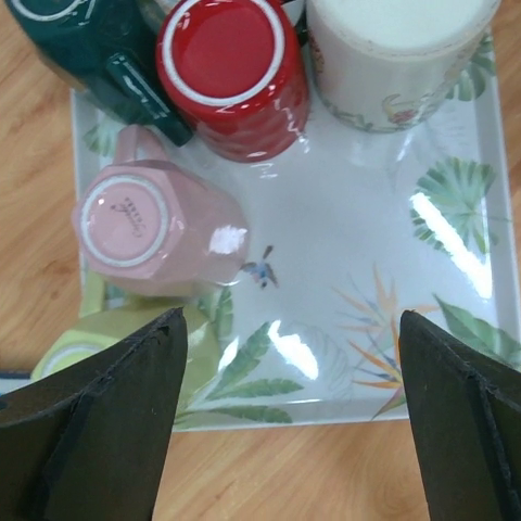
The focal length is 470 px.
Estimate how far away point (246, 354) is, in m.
0.34
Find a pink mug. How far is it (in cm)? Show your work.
Position in the image: (161, 228)
Edge pixels: (122, 288), (196, 177)
Apparent span = sqrt((196 - 122)**2 + (288 - 177)**2) = 133 px
Real span ~ 7.2 cm
Distance from the camera = focal length * real span / apparent span = 470 * 7.2 / 133 = 25.4 cm
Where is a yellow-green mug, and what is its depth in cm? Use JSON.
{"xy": [103, 326], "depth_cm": 25.0}
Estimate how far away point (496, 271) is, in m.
0.33
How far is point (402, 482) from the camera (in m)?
0.33
